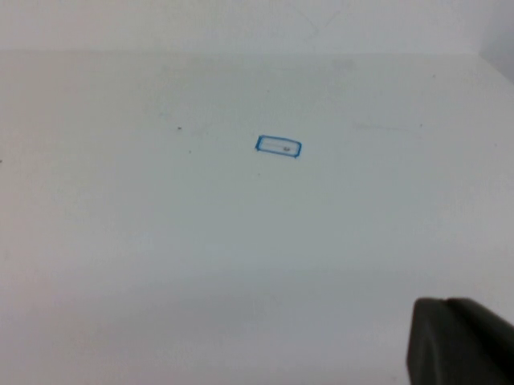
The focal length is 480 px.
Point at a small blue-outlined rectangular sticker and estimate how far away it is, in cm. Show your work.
Location: (279, 146)
Edges: (257, 141), (300, 150)
Span in the image = sqrt((300 - 257)^2 + (150 - 141)^2) = 44 px
Actual span ≈ 3.8 cm
Depth = focal length * actual span / span in the image = 480 * 3.8 / 44 = 41.5 cm
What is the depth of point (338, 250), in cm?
33.6
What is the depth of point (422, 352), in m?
0.103
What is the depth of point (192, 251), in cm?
32.3
